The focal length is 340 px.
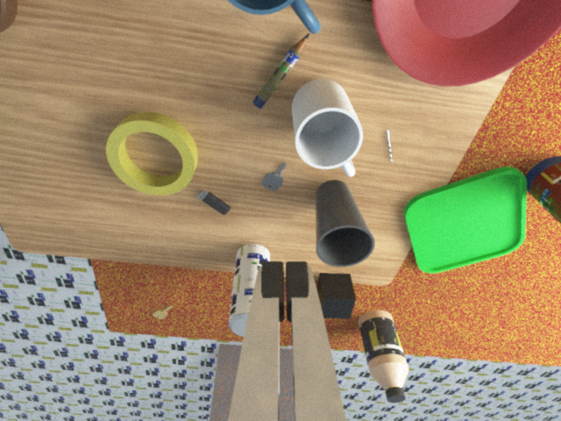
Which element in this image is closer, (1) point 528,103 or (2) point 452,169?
(1) point 528,103

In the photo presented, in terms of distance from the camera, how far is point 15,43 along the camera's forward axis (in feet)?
1.125

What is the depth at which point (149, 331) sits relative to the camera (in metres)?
0.681

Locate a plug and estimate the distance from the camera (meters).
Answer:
[214,202], 0.465 meters

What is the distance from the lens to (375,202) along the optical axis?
481 mm

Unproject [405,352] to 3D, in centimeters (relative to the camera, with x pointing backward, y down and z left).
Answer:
(-74.7, 31.4, -27.8)

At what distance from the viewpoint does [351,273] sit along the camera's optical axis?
1.891ft

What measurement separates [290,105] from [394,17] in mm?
134

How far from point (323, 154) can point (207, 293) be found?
1.202ft

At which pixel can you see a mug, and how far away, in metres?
(326,129), 0.405 metres

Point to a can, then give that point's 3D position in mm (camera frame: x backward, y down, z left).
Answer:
[244,284], at (-461, 102, 48)

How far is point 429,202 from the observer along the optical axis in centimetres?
47.9

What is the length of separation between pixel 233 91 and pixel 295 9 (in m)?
0.141

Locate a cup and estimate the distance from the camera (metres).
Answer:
(337,216), 0.384 metres

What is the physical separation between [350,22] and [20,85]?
1.191ft

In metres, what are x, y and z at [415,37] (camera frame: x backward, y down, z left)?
(-0.338, -0.174, -0.136)

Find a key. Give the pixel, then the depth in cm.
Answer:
(273, 179), 44.9 cm

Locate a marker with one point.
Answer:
[280,73]

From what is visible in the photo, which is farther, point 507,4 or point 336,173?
point 336,173

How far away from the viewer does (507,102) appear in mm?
393

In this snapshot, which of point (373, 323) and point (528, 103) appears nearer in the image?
point (528, 103)

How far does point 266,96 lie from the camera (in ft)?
1.214

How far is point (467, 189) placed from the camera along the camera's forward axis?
0.465 m
